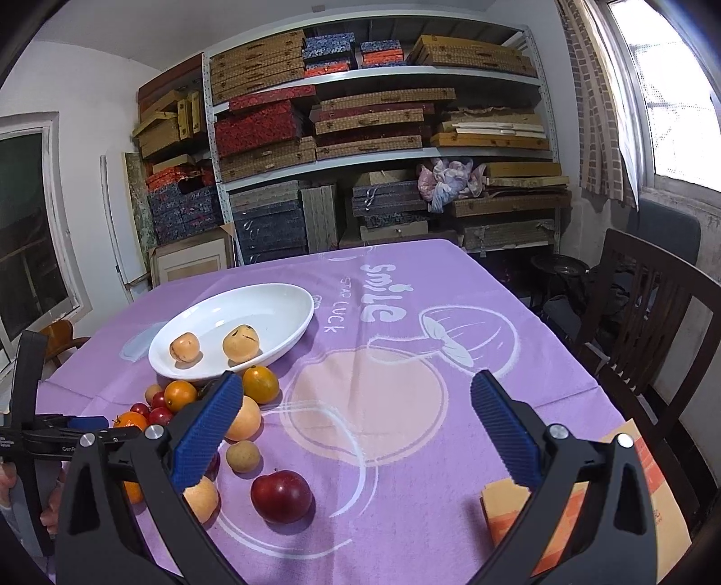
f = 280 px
Q1. Which is farther away in this picture, the spot at pixel <207, 412> or the spot at pixel <244, 191>?
A1. spot at pixel <244, 191>

Q2. Which is farther away in this picture, the spot at pixel <346, 224> or the spot at pixel <436, 491>?
A2. spot at pixel <346, 224>

Q3. Which is farther away in this picture, the spot at pixel <158, 252> or the spot at pixel <358, 288>?
A3. spot at pixel <158, 252>

Q4. The spot at pixel <331, 521> — depth in mm? Digits only.
A4. 139

Q5. How far is the spot at pixel <207, 412> away from the spot at pixel <436, 491> in mm? Digits only.
A5. 162

